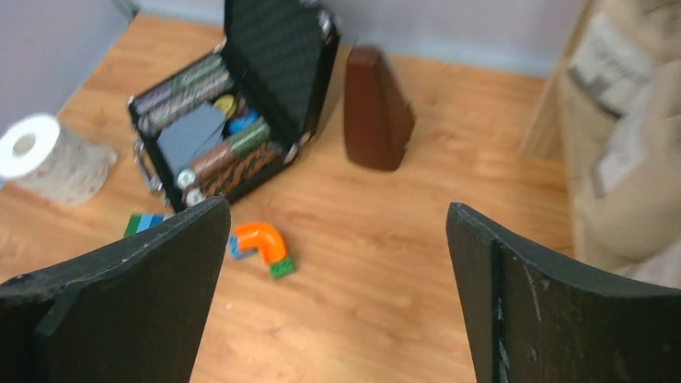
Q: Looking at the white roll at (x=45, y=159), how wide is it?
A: 4.2in
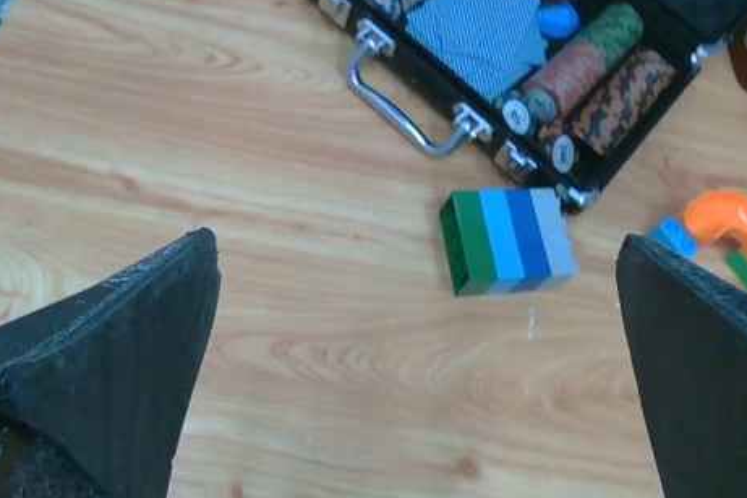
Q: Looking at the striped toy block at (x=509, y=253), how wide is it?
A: 3.3in
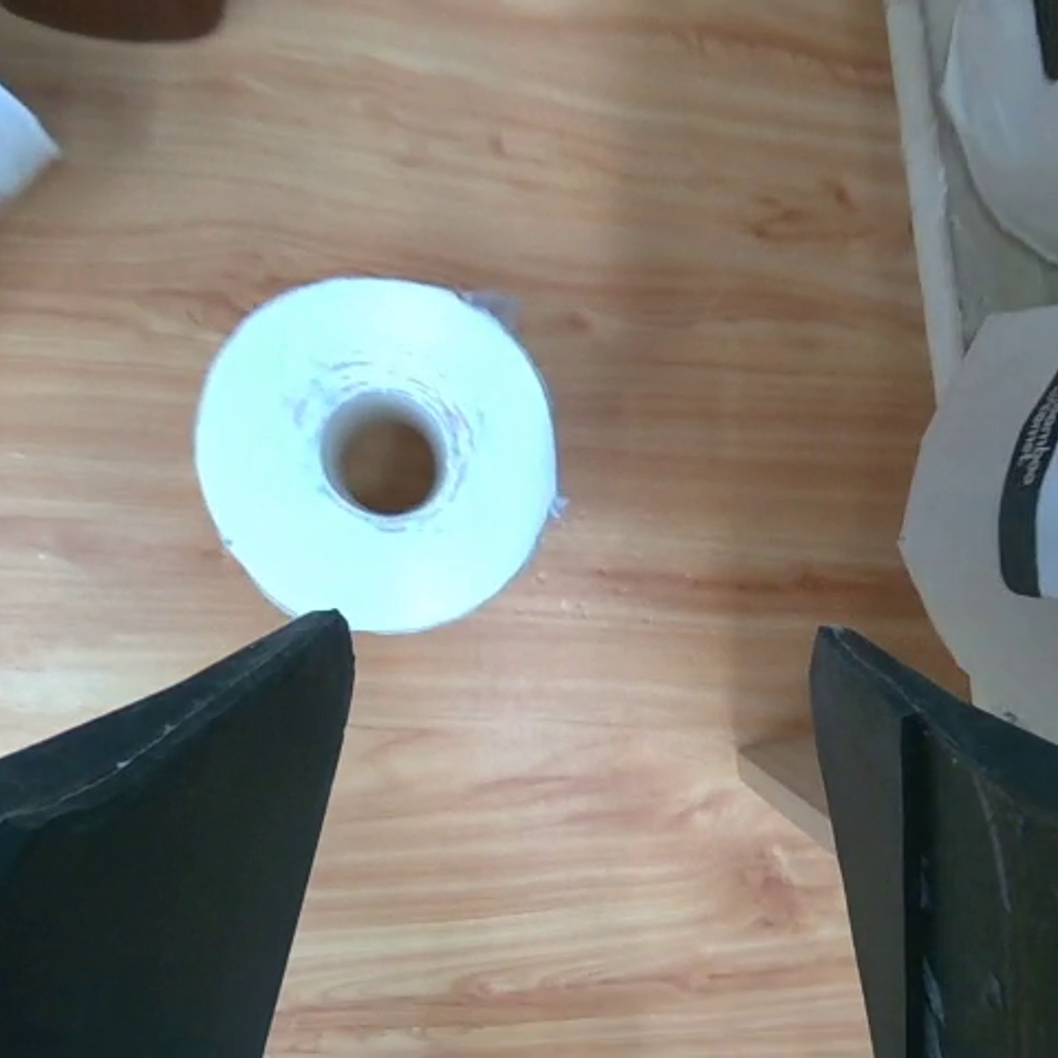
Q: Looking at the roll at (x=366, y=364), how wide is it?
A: 4.2in
